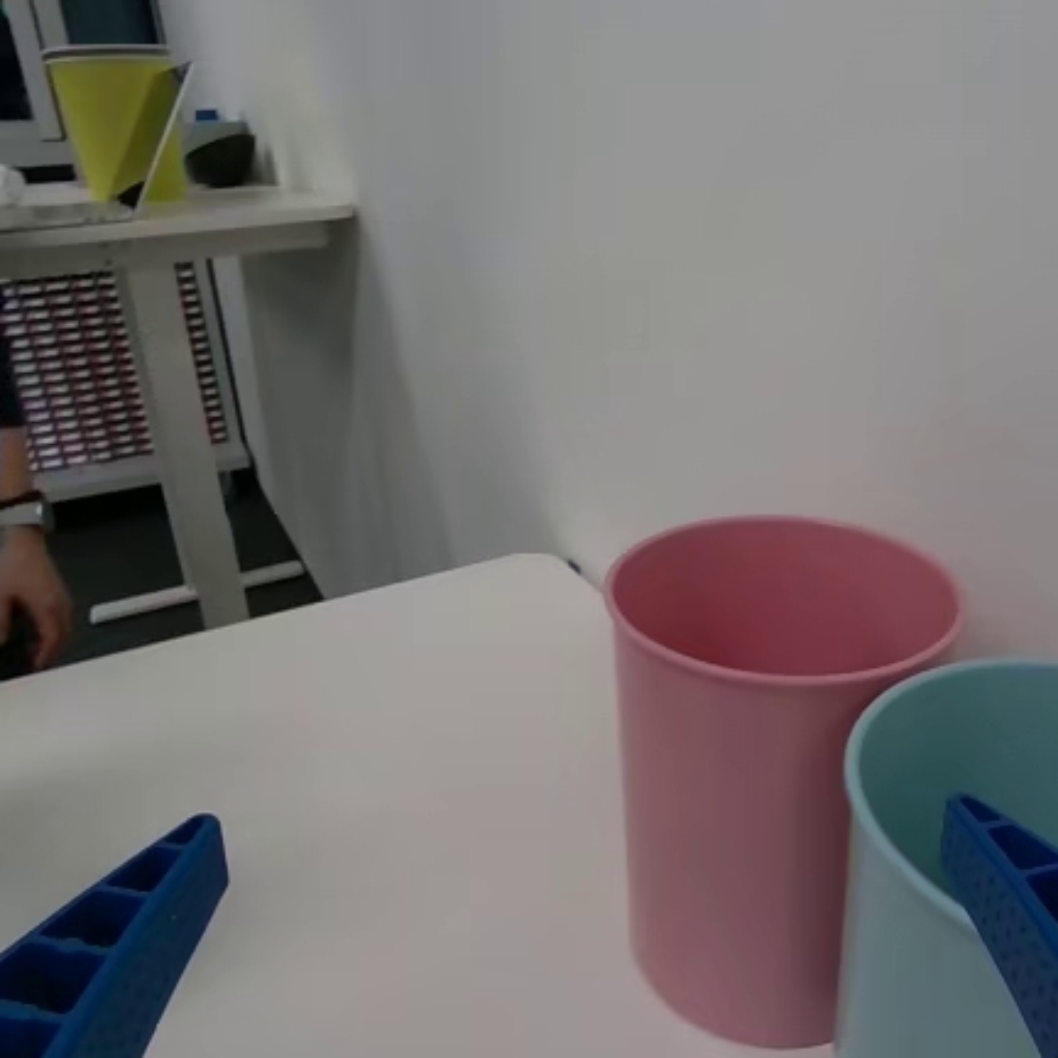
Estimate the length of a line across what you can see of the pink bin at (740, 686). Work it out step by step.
Actual span ~ 26.2 cm
Edges: (661, 992), (809, 520)
Span in the image = sqrt((809 - 661)**2 + (992 - 520)**2) = 495 px
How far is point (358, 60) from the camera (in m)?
1.291
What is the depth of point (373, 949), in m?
0.546
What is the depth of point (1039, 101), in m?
0.424
